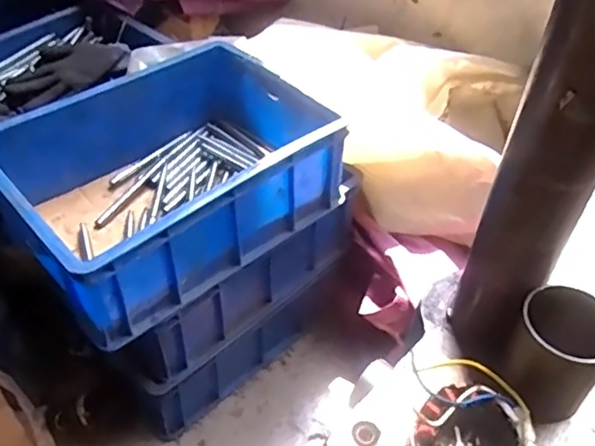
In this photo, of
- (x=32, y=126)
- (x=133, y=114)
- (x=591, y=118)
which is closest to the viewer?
(x=591, y=118)

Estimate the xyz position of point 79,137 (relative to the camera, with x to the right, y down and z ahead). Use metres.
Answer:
(-0.298, -0.117, 0.833)

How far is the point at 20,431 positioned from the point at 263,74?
22.41 inches

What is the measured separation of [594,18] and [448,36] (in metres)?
0.789

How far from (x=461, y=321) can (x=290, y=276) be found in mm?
425

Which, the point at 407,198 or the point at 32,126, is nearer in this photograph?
the point at 32,126

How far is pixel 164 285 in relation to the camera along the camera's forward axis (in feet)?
2.282

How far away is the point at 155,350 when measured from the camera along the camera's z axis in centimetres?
78.5

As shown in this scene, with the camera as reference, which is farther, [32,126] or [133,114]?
[133,114]

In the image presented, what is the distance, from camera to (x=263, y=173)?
717mm

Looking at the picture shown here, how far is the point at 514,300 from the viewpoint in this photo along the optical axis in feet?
1.509

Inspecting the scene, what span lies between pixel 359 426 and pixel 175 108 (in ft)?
1.953

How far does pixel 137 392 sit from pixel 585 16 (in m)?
0.778

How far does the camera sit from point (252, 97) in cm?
93.5

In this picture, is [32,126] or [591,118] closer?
[591,118]

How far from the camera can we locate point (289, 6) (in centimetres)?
127.0

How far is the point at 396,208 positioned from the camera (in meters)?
0.947

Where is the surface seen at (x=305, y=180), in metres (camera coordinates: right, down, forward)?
(0.010, -0.055, 0.790)

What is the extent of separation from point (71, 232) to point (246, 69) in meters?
0.344

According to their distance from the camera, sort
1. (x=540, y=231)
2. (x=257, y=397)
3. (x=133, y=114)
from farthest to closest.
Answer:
(x=257, y=397), (x=133, y=114), (x=540, y=231)

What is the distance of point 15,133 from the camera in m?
0.763

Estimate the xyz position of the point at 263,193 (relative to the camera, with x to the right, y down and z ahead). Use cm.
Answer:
(-4.1, -3.6, 74.2)

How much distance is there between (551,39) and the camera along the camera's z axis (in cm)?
35.5
